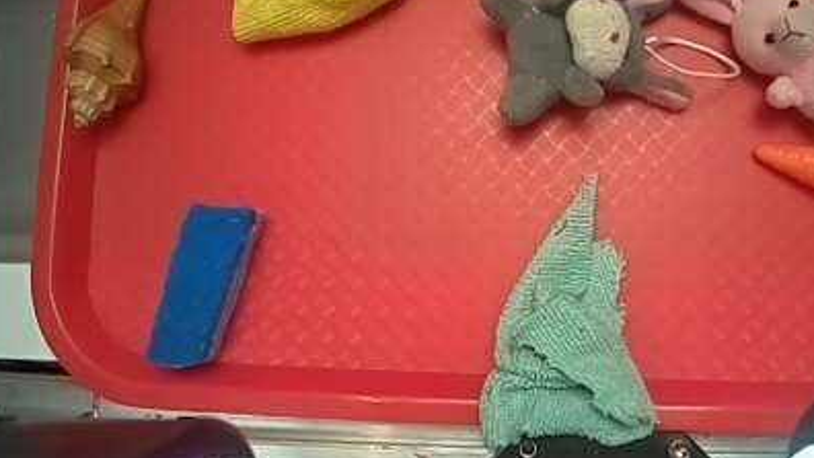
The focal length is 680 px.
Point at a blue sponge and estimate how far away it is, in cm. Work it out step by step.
Location: (214, 247)
Endpoints: (177, 367), (226, 208)
Span in pixels = √((226 − 177)² + (367 − 208)²) = 166 px
Real span ≈ 6.6 cm
Depth = focal length × real span / span in pixels = 680 × 6.6 / 166 = 27.0 cm
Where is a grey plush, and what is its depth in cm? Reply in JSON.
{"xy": [543, 79], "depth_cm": 25.8}
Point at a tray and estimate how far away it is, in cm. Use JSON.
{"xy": [771, 298], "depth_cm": 27.4}
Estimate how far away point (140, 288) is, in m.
0.284
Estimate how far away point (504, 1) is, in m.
0.264
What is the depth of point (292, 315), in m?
0.281
